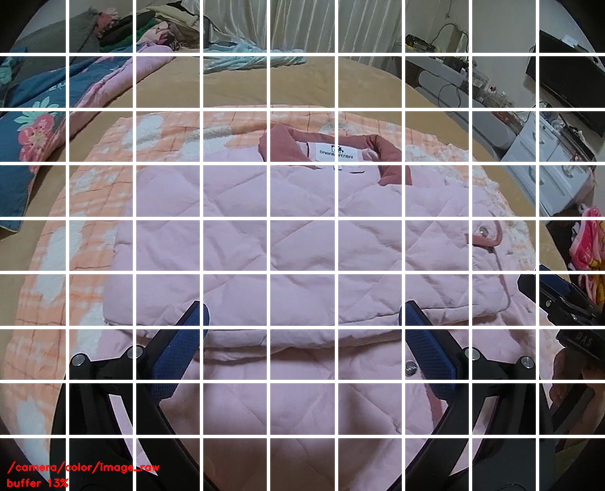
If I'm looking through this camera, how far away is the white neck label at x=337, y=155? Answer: around 342mm
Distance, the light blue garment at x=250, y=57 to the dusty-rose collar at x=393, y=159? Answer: around 784mm
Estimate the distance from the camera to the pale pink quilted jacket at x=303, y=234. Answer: around 179mm
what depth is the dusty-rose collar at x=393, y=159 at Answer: around 341mm
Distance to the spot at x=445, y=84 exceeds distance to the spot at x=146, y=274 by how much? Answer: around 1183mm
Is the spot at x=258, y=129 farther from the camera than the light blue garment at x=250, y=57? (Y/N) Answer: N
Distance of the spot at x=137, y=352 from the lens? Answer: around 60mm
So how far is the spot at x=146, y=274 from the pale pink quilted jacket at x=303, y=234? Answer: around 124mm
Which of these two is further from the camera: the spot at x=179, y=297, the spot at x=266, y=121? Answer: the spot at x=266, y=121
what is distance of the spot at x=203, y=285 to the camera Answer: around 146mm
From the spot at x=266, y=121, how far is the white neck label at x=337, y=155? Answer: around 165mm
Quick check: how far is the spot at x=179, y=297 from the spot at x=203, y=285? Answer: around 19mm
